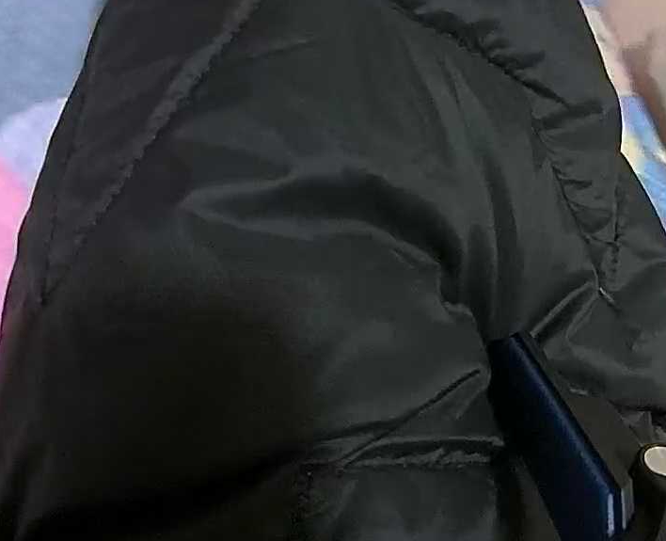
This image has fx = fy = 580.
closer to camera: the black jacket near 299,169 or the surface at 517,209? black jacket near 299,169
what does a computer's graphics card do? it handles drawing the images and video you see on the screen.
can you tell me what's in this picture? it's a close-up of a shiny black padded garment lying on a colorful surface, with part of a dark blue and black gripper at the lower right.
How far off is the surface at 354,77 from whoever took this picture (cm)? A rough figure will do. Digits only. 11
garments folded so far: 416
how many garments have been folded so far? 416 garments have been folded so far.
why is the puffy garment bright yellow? it's not yellow, it's black.
